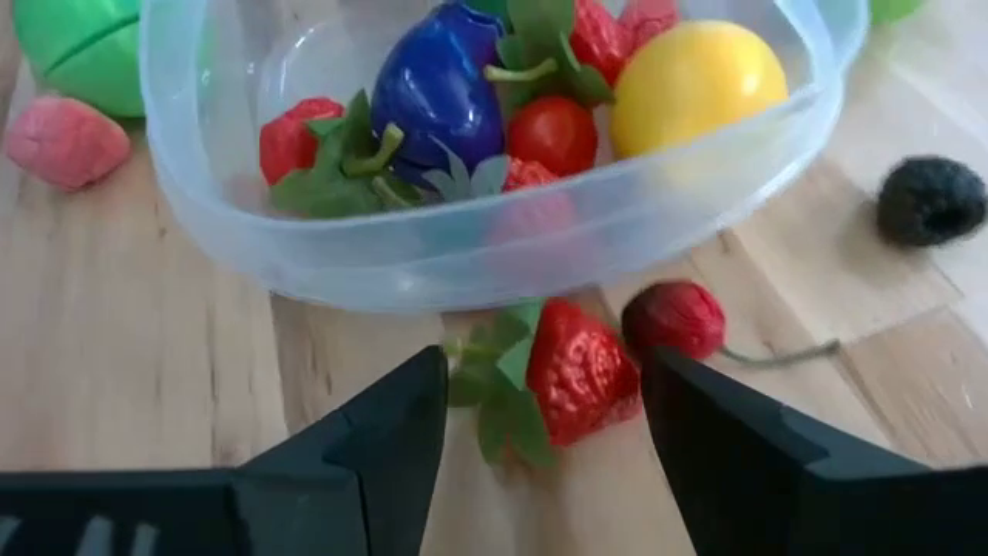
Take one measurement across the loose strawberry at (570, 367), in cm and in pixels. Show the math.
Actual span ≈ 2.4 cm
Edge pixels: (529, 384), (624, 347)
Span in pixels = √((624 − 529)² + (384 − 347)²) = 102 px
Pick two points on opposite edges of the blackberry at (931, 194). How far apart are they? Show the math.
Actual span ≈ 2.4 cm
Edge pixels: (931, 155), (931, 244)
Span in pixels = 244 − 155 = 89 px
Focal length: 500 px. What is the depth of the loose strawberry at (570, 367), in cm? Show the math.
Distance = focal length × actual span ÷ span in pixels = 500 × 2.4 ÷ 102 = 11.8 cm
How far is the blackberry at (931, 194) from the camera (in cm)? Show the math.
Distance = focal length × actual span ÷ span in pixels = 500 × 2.4 ÷ 89 = 13.5 cm
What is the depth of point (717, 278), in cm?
13.9
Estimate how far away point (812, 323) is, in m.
0.130
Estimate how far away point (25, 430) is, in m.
0.126
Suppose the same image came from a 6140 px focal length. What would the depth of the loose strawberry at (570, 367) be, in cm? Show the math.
Distance = focal length × actual span ÷ span in pixels = 6140 × 2.4 ÷ 102 = 144.5 cm
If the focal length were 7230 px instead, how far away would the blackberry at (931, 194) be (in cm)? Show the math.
Distance = focal length × actual span ÷ span in pixels = 7230 × 2.4 ÷ 89 = 195.0 cm
